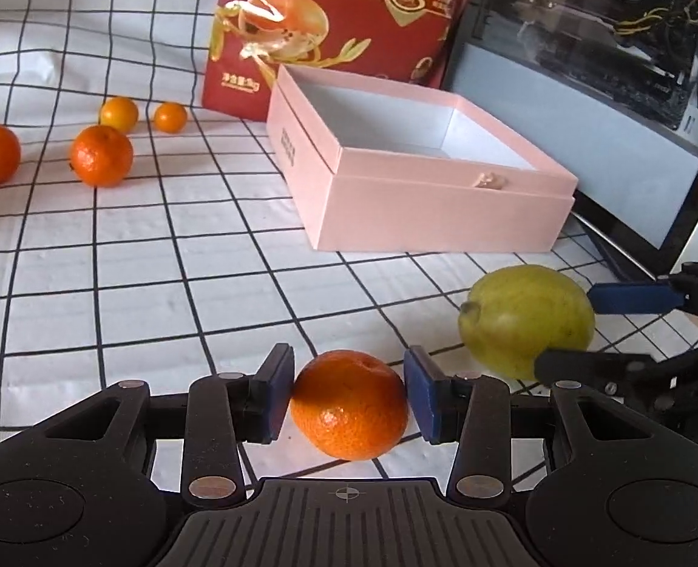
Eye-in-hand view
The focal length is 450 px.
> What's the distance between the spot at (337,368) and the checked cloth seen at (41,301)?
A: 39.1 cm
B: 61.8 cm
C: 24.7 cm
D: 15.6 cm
D
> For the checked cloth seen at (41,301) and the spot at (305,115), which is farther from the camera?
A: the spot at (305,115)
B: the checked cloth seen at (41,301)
A
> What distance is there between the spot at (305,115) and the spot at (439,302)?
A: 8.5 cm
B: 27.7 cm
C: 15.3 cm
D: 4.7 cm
C
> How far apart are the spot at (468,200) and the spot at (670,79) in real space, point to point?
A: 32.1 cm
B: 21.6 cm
A
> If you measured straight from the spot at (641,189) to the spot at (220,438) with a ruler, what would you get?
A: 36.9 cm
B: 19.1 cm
A
